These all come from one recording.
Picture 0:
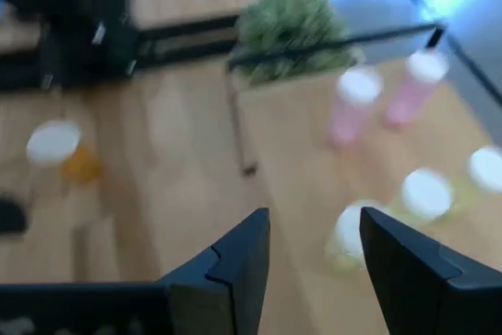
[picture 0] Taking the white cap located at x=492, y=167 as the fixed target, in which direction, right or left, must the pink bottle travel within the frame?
Right

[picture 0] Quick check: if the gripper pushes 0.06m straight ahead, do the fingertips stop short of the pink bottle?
Yes

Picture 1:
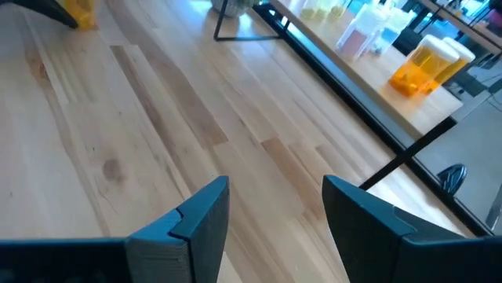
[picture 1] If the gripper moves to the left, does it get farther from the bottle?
Yes

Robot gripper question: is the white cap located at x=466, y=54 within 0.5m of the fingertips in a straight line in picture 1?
Yes

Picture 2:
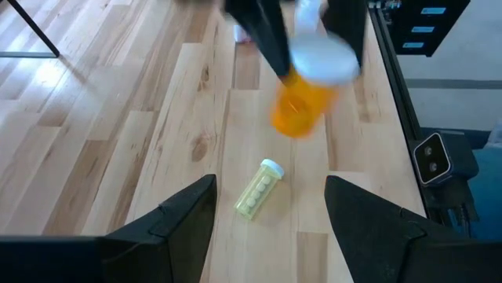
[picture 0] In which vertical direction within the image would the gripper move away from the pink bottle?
Down

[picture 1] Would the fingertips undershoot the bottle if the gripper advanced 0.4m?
No

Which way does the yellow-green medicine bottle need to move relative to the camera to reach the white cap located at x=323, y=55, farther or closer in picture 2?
Closer

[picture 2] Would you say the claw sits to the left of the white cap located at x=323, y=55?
Yes

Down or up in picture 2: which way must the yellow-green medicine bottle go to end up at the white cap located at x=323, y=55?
Up

